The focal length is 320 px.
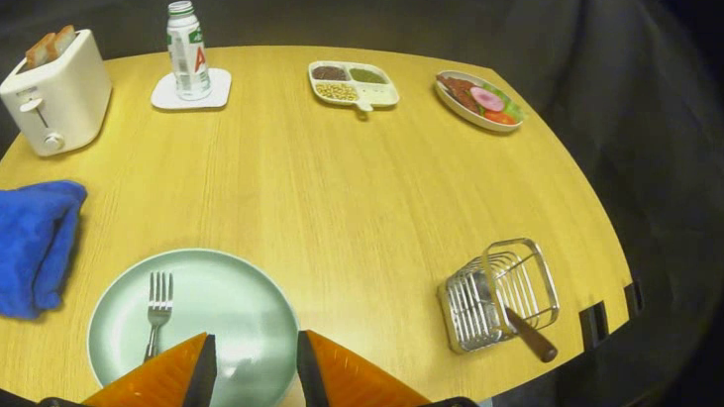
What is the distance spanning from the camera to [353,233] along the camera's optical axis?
0.349 meters

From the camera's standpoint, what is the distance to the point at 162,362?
0.091 meters

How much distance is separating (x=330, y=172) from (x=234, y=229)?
14.9 cm

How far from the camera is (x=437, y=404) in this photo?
0.078 m

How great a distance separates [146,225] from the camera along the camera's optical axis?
0.285 m

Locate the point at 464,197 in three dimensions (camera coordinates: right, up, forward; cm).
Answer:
(14.2, 1.0, 43.5)

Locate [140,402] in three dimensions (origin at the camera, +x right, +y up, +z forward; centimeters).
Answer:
(-6.1, -7.1, 6.3)

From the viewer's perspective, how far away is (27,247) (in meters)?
0.168

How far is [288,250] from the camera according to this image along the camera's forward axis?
1.033 ft

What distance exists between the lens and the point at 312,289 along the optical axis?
29.2 cm

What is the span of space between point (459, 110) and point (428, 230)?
33.2 cm

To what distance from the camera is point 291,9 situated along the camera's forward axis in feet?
1.880

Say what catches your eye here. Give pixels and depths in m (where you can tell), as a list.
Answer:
- white coaster [217, 94]: 0.452 m
- dark brown handle [531, 335]
- pale green plate [254, 308]: 0.256 m
- little divided tray [354, 85]: 0.550 m
- fork [157, 313]: 0.223 m
- white toaster [55, 95]: 0.237 m

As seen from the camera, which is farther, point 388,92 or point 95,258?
point 388,92

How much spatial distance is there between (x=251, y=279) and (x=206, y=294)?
4.4cm

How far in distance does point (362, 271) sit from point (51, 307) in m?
0.310

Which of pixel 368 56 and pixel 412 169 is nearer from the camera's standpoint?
pixel 412 169

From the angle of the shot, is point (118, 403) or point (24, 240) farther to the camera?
point (24, 240)
